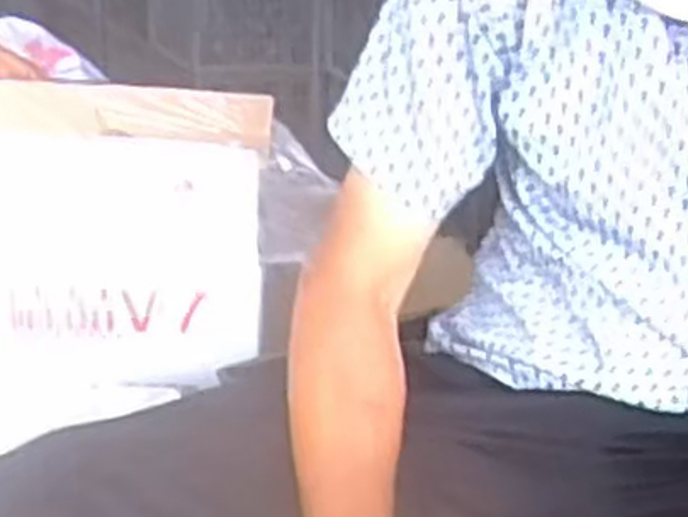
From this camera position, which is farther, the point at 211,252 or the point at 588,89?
the point at 211,252

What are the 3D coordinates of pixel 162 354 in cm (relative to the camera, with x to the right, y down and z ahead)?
(-22.6, 12.0, 140.2)

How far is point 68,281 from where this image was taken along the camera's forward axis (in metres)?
1.353

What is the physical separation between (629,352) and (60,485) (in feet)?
1.321

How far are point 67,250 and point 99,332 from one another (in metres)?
0.111

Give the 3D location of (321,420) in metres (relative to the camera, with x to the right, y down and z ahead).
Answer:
(-0.015, 0.112, 0.770)

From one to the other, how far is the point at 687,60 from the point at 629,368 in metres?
0.221

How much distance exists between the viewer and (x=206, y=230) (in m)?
1.339

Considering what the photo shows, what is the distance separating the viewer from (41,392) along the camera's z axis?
140.0cm

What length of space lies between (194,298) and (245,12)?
1568 millimetres

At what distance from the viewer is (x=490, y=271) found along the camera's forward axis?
3.038ft

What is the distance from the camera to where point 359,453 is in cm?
75.7

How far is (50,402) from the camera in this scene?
1407 millimetres

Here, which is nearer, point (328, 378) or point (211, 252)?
point (328, 378)

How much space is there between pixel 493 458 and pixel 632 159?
0.244m

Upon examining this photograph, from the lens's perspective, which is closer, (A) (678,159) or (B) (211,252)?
(A) (678,159)

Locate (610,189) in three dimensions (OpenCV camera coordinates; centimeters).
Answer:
(18.4, -4.7, 77.1)

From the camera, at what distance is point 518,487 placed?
82.4cm

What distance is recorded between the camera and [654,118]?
28.86 inches

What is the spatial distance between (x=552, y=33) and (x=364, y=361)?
254 millimetres

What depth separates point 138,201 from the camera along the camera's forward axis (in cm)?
132.1
